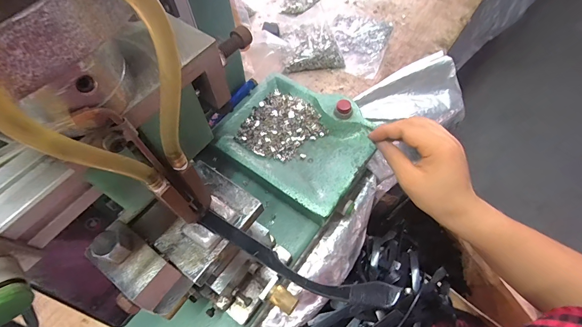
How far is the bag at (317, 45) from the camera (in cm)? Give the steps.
Edge pixels: (285, 64), (345, 64)
True size ~ 12.6 cm
Size in pixels = 345 - 285 = 60 px
Focal length ~ 310 px
Depth = focal length * true size / size in pixels = 310 * 12.6 / 60 = 65.1 cm
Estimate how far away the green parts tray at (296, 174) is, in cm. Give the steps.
Edge pixels: (239, 103), (353, 181)
True size ~ 19.2 cm
Size in pixels = sqrt((353 - 239)**2 + (181 - 103)**2) = 138 px
Depth = focal length * true size / size in pixels = 310 * 19.2 / 138 = 43.1 cm
